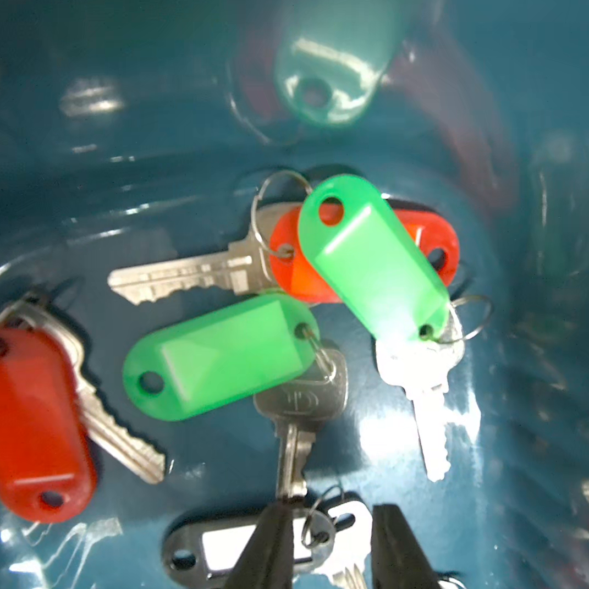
If I'm looking through this camera, how far away is the red-tagged key near (16, 384)? I need it in cm.
Answer:
8.3
Tell me the width of the green-tagged key near (229, 354) in the real world. I need it in cm.
Answer:
2.2
How long is the green-tagged key near (229, 354) at its longest point? I need it in cm.
Answer:
4.9
